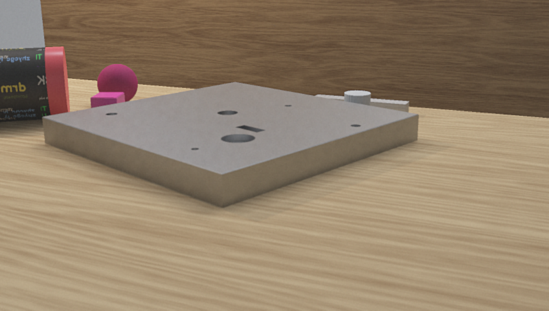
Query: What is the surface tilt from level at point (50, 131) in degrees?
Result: 90°
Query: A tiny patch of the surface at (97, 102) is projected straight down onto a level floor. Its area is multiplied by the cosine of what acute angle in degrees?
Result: 90°
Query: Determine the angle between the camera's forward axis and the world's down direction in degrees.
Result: 74°
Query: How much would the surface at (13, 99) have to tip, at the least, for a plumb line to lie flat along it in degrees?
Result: 13°
